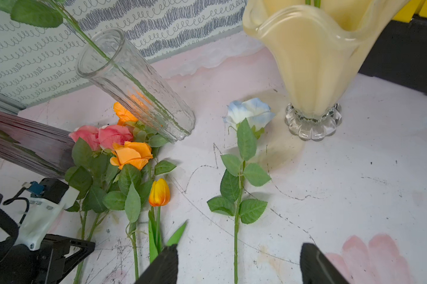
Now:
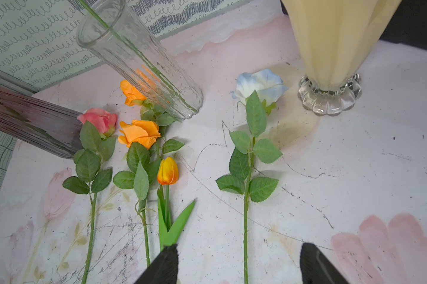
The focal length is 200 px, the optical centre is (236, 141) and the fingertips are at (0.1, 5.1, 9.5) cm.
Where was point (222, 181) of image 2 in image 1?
[214, 203]
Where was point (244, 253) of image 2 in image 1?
[234, 275]
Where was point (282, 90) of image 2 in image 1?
[270, 116]
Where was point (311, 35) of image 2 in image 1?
[294, 75]
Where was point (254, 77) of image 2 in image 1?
[244, 105]
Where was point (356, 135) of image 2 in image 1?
[338, 159]
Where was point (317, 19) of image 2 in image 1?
[299, 64]
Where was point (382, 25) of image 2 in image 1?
[357, 66]
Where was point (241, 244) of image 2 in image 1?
[232, 265]
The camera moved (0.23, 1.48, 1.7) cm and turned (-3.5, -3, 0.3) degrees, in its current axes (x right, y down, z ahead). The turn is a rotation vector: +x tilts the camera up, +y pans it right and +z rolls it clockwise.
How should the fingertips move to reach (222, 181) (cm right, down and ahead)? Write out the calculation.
Match in image 1: (214, 203)
Lens distortion: small
With the camera's turn undone = (214, 203) rotated by (3.5, 3, -0.3) degrees = (225, 190)
Parallax in y = 190 − 181 = 9 px, too small to triangulate
Depth by eye ≈ 32.2 cm
Right of the camera ≈ -2.2 cm
Down from the camera ≈ 6.0 cm
Offset = (right, down, depth) − fingertips = (-2.2, 6.0, 32.2) − (0.1, 5.1, 9.5) = (-2.3, 0.9, 22.7) cm
Would the fingertips close on that exact spot? no
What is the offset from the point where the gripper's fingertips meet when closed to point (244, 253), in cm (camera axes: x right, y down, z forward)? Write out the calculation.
Match in image 1: (234, 275)
Lens distortion: small
With the camera's turn undone = (234, 275) rotated by (3.5, 3, -0.3) degrees = (245, 258)
Parallax in y = 258 − 253 = 5 px, too small to triangulate
Depth by eye ≈ 27.6 cm
Right of the camera ≈ 1.0 cm
Down from the camera ≈ 14.4 cm
Offset = (right, down, depth) − fingertips = (1.0, 14.4, 27.6) − (0.1, 5.1, 9.5) = (0.9, 9.3, 18.1) cm
Would the fingertips close on that exact spot? no
